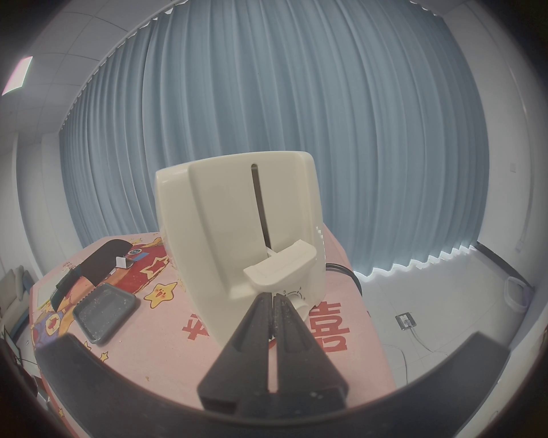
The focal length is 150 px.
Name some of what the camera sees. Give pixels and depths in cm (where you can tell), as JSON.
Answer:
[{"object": "cream toaster", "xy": [229, 221], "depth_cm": 8.0}, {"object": "dark guide slit", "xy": [259, 200]}]

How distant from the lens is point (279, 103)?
714 mm

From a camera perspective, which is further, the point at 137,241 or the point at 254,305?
the point at 137,241

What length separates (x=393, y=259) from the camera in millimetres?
987

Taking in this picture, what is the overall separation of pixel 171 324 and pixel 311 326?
0.17 metres

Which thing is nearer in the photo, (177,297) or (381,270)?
(177,297)

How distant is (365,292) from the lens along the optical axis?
945 millimetres

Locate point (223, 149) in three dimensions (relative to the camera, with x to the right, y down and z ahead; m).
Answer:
(-0.314, -0.431, 0.843)

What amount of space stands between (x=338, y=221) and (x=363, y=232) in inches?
8.89

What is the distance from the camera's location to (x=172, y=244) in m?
0.07

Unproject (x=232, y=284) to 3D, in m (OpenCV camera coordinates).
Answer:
(-0.026, 0.042, 0.088)

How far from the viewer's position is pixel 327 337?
0.12 metres

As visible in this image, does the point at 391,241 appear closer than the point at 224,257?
No

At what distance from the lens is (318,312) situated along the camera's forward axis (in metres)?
0.14

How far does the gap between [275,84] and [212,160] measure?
95.0 cm

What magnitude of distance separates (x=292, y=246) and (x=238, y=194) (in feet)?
0.17

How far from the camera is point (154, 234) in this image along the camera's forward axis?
486mm

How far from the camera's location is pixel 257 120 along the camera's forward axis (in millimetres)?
782
